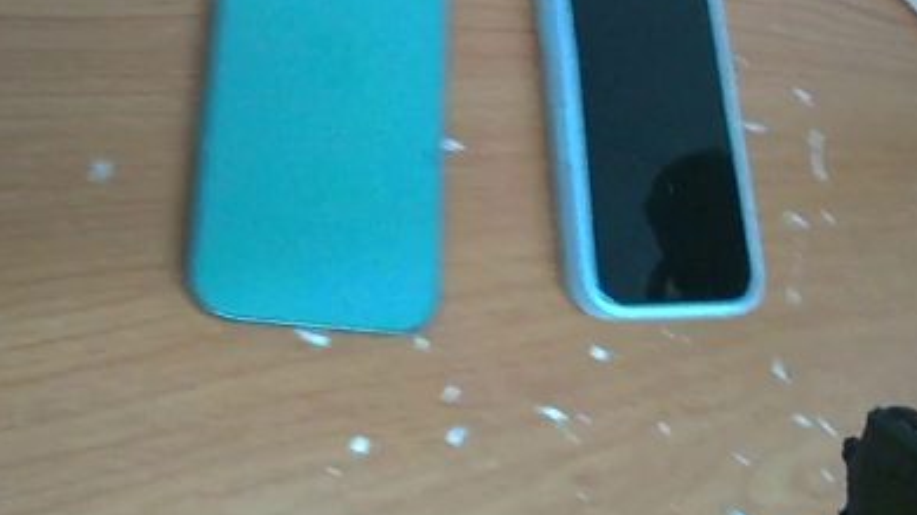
Distance between end-effector fingertips and the teal phone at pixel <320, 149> in centimeters? Leave out the unit. Answer: 16.0
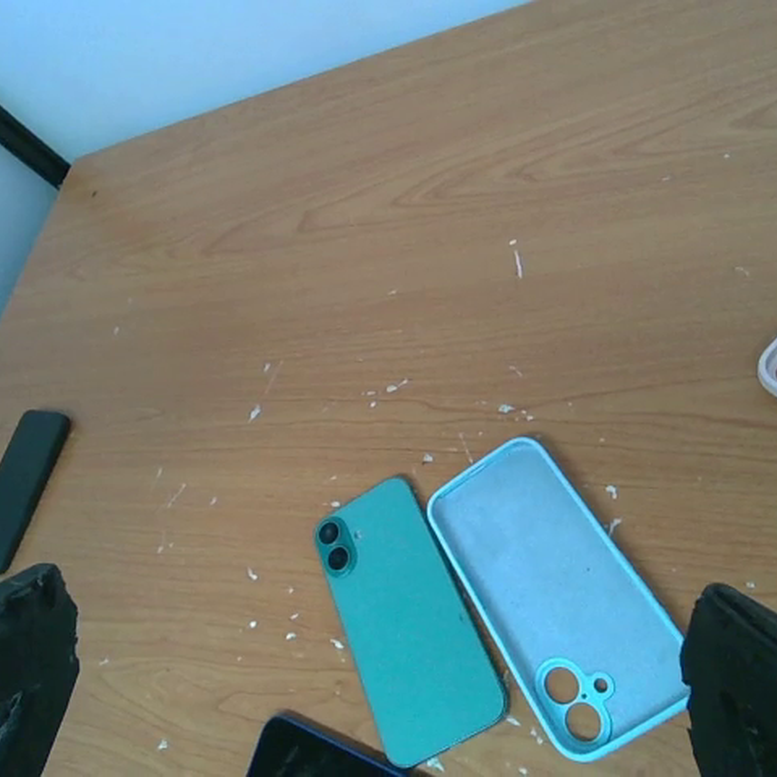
Distance between end-effector fingertips and the black phone at pixel <293, 748> in centimeters? Leave out the unit. Answer: 30.1
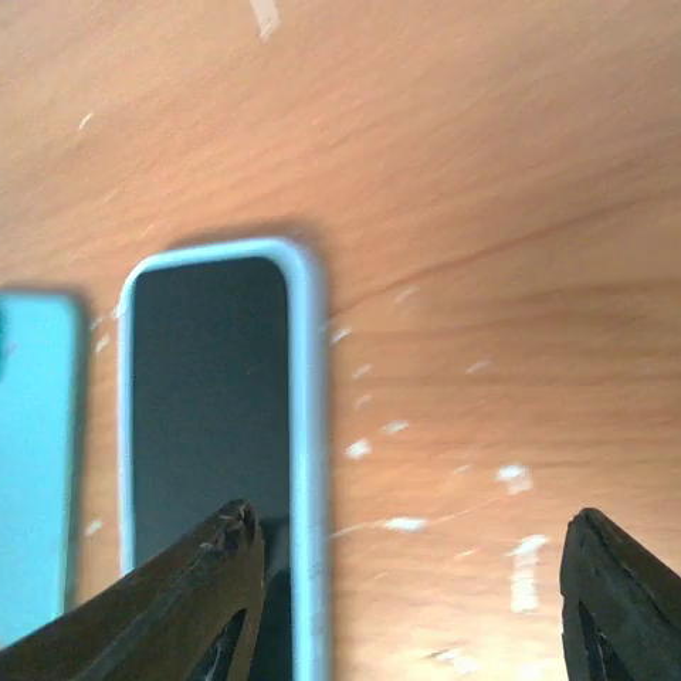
Distance between end-effector fingertips and the phone case at pixel <312, 637> in centimeters? Leave out the unit. Answer: 8.2
